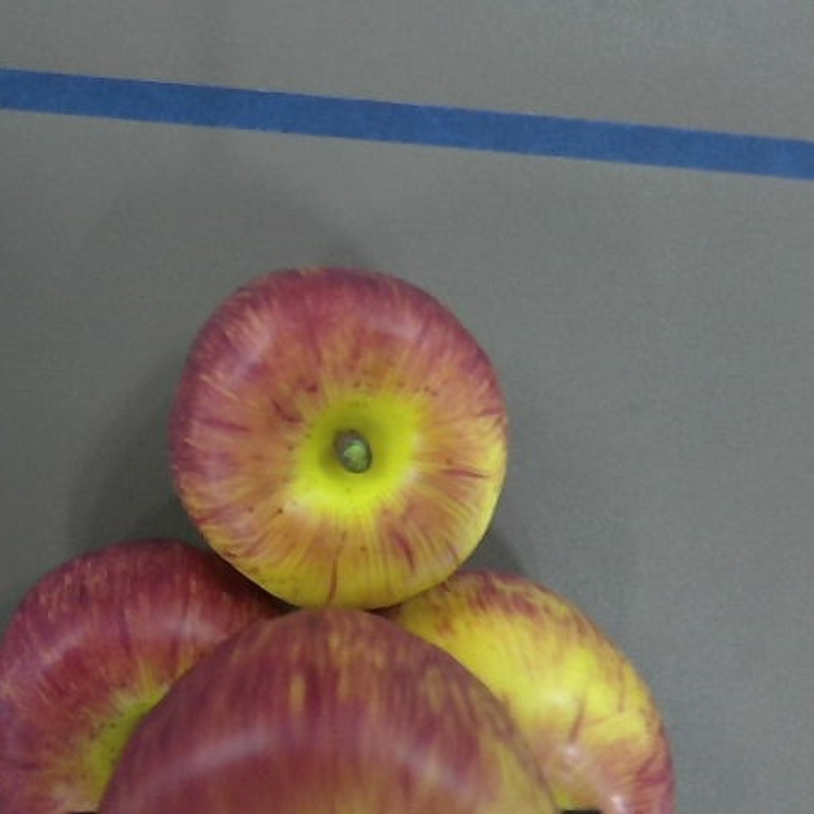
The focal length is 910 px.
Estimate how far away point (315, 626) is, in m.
0.142
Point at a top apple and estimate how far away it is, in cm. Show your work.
Pixel: (341, 424)
Edge pixels: (171, 438), (505, 438)
Apparent size = 505 - 171 = 334 px
Physical size ≈ 6.2 cm
Distance = focal length · physical size / apparent size = 910 · 6.2 / 334 = 16.9 cm
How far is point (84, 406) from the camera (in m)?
0.211
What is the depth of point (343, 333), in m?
0.159
